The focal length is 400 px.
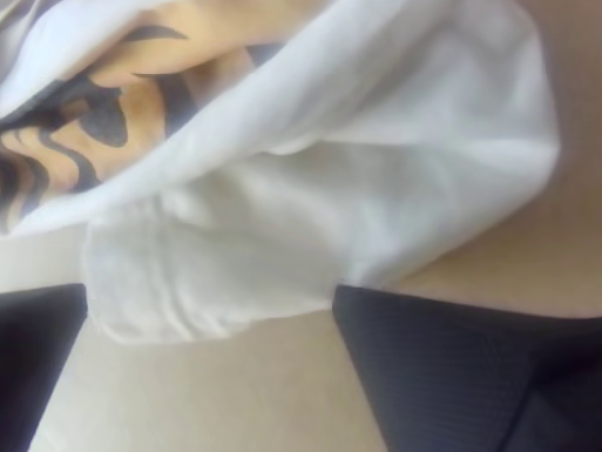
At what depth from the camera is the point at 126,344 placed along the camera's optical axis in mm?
162

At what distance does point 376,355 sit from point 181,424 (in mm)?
105

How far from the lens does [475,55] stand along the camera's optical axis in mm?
112

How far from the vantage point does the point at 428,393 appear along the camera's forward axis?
0.239 ft

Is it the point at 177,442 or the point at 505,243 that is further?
the point at 177,442

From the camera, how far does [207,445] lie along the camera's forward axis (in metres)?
0.15

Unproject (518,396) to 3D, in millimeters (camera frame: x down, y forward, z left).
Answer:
(25, 50, -33)

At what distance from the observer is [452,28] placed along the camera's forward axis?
112mm

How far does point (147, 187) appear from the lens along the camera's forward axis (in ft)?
0.43

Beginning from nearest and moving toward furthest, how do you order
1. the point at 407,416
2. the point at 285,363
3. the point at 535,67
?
1. the point at 407,416
2. the point at 535,67
3. the point at 285,363

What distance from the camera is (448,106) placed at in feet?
0.37

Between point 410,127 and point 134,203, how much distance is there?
0.323ft

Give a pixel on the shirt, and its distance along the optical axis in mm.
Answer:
(236, 242), 131 mm

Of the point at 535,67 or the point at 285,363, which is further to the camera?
the point at 285,363

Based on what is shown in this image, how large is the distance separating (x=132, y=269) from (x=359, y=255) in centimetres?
8.3

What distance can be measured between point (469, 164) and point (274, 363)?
0.10 meters

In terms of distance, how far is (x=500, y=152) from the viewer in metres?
0.11

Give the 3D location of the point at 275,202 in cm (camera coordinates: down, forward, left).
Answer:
(-0.7, 12.7, 0.8)
